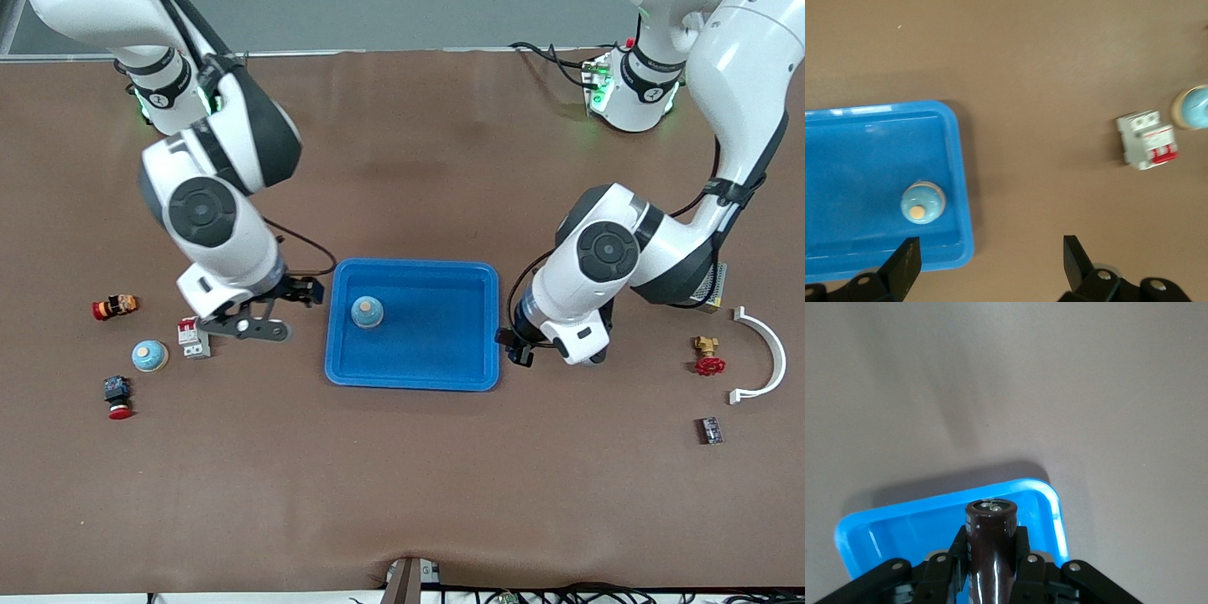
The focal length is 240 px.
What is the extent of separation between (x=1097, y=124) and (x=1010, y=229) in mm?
220

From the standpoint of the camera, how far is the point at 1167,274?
0.437 meters

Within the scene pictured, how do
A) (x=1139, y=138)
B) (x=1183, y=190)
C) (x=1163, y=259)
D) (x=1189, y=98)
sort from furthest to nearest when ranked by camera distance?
(x=1163, y=259) > (x=1183, y=190) > (x=1189, y=98) > (x=1139, y=138)

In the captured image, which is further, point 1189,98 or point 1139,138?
point 1189,98

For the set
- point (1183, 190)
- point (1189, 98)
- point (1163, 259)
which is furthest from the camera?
point (1163, 259)

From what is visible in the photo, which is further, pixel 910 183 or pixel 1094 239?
pixel 1094 239

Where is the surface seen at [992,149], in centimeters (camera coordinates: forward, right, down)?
(37.6, -2.4, -0.4)

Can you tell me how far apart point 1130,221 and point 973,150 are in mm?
289

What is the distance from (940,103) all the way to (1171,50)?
0.339 m

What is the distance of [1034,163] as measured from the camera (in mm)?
383

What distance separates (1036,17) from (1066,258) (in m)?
0.315

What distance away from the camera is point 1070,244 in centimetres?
13.5

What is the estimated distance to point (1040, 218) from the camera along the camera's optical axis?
1.329 feet

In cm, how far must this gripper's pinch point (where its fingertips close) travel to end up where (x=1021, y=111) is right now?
23.5

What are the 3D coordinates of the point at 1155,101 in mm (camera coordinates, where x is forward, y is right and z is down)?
(366, 224, -77)

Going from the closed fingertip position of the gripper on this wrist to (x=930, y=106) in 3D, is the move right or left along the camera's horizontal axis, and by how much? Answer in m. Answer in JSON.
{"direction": "left", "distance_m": 0.093}

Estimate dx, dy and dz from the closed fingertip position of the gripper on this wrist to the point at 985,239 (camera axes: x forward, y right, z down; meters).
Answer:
(0.248, -0.027, 0.089)

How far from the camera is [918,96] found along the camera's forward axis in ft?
1.163

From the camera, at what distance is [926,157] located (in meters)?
0.371

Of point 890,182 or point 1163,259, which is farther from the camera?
point 1163,259

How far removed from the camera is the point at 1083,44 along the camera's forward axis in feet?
1.130

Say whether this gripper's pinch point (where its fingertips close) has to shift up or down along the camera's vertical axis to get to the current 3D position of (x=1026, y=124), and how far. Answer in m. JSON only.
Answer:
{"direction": "up", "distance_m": 0.102}

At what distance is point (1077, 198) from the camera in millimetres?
398

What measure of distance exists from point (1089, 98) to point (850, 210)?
0.413 meters

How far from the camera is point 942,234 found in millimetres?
404

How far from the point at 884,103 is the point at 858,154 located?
0.294ft

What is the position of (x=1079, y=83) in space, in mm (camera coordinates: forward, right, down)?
(356, 105, -101)
